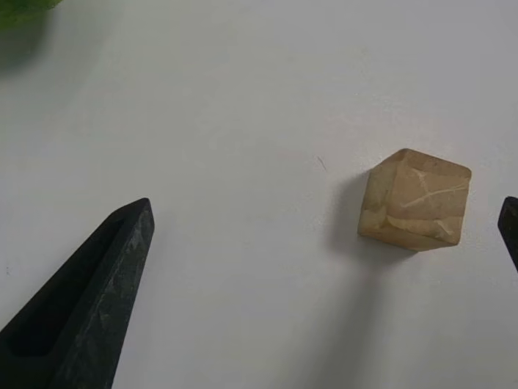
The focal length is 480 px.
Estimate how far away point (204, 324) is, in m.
0.153
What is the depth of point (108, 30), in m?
0.161
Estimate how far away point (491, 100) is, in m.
0.184
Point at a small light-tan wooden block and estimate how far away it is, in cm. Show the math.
Position in the image: (414, 201)
Edges: (365, 189), (465, 212)
Apparent span = √((465 - 365)² + (212 - 189)²) = 103 px
Physical span ≈ 3.4 cm
Depth = focal length × physical span / apparent span = 480 × 3.4 / 103 = 15.8 cm
